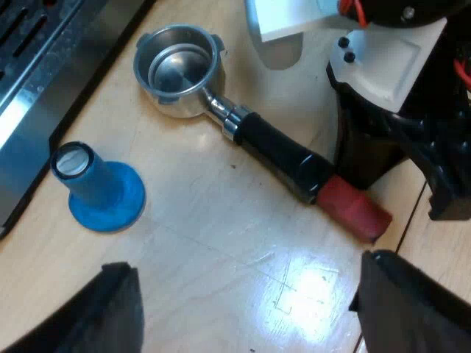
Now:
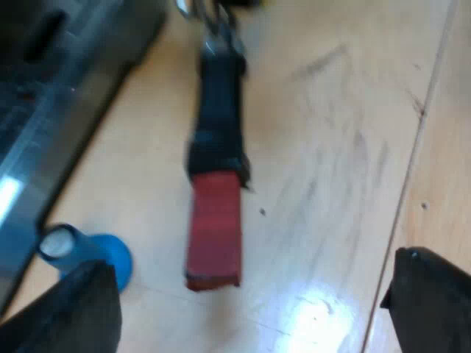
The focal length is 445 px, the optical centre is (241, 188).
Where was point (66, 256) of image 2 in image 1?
[81, 176]
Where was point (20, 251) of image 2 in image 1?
[31, 167]
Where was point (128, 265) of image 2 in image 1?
[141, 198]
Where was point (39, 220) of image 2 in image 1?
[54, 140]
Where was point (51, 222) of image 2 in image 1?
[67, 142]
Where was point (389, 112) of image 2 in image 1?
hidden
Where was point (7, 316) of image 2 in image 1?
[10, 232]
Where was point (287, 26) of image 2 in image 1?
out of view
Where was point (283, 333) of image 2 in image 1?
[290, 288]
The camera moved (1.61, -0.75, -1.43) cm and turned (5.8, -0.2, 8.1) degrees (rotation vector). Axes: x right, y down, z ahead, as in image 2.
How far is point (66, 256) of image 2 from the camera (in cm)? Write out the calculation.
Same point in image 1: (81, 176)
Lens distortion: small
Corrected for the turn = (81, 176) rotated by (-5.8, 0.2, -8.1) degrees = (85, 244)
Parallax in x = 85 − 66 = 19 px
Pixels from centre = 85 − 241 = -156 px
Depth = (focal length × move right − pixels from centre × move ahead) ÷ parallax = (445 × 1.61 − (-156) × (-1.43)) ÷ 19 = (716.45 − 223.08) ÷ 19 = 493.37 ÷ 19 = 26.0 cm
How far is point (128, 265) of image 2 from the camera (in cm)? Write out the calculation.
Same point in image 1: (141, 198)
Lens distortion: small
Corrected for the turn = (141, 198) rotated by (-5.8, 0.2, -8.1) degrees = (147, 257)
Parallax in x = 147 − 128 = 19 px
Pixels from centre = 147 − 241 = -94 px
Depth = (focal length × move right − pixels from centre × move ahead) ÷ parallax = (445 × 1.61 − (-94) × (-1.43)) ÷ 19 = (716.45 − 134.42) ÷ 19 = 582.03 ÷ 19 = 30.6 cm
